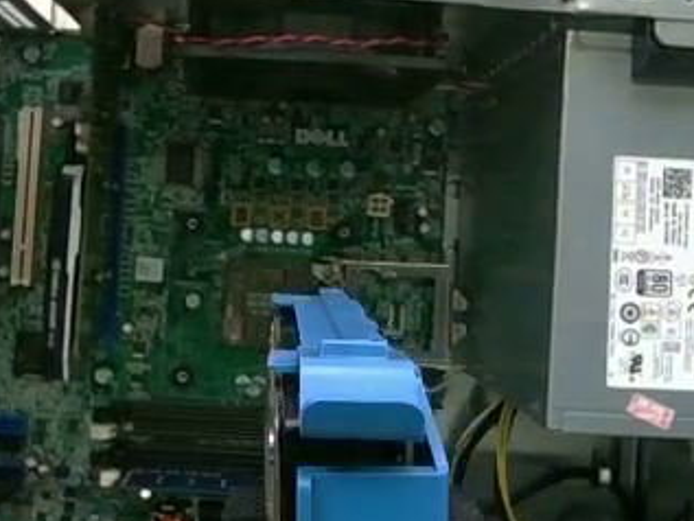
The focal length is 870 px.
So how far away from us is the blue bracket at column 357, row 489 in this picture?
4.7 inches
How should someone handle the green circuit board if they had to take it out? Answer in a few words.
Hold it by the edges, avoiding static
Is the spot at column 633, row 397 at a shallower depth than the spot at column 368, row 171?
yes
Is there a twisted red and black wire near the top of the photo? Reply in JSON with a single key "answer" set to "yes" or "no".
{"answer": "yes"}
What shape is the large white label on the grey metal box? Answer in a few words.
Rectangular
